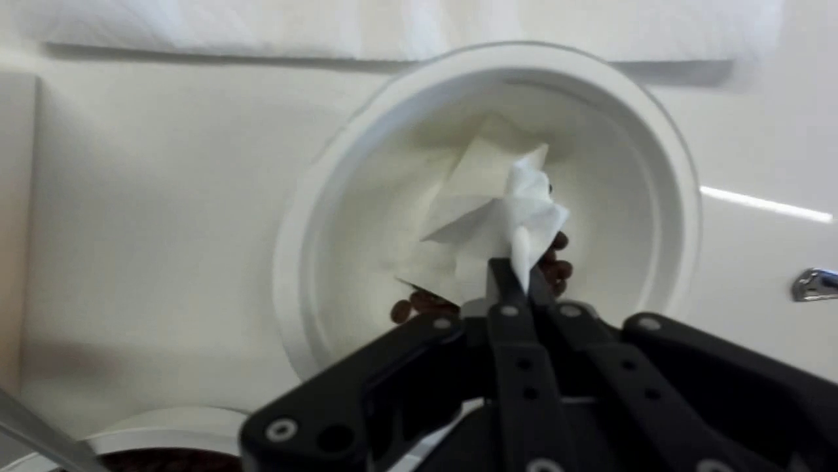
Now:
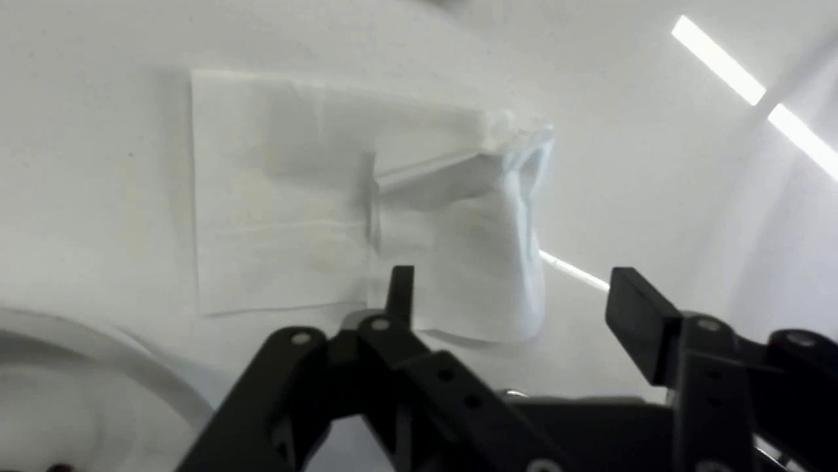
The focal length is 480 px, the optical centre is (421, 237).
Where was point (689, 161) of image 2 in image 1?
out of view
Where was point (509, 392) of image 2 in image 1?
[812, 274]
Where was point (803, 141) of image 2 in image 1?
out of view
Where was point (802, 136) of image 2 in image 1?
out of view
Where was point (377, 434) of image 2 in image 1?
on the gripper
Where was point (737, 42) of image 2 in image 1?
out of view
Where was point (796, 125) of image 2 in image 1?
out of view
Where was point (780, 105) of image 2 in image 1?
out of view
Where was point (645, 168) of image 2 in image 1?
out of view
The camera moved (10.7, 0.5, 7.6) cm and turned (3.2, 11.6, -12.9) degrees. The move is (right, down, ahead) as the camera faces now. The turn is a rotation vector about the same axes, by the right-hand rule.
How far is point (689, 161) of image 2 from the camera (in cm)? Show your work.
In image 1: out of view, so can't triangulate
Depth ≈ 21.8 cm
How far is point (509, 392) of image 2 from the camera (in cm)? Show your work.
In image 1: (812, 274)
Lens distortion: small
Corrected for the turn = (812, 274) rotated by (-3.2, -11.6, 12.9) degrees = (657, 361)
Parallax in x = 657 - 509 = 148 px
Pixels from centre = 657 - 421 = 236 px
Depth = (focal length × move right - pixels from centre × move ahead) / parallax = (480 × 10.7 - 236 × 7.6) / 148 = (5136 - 1793.6) / 148 = 3342.4 / 148 = 22.6 cm
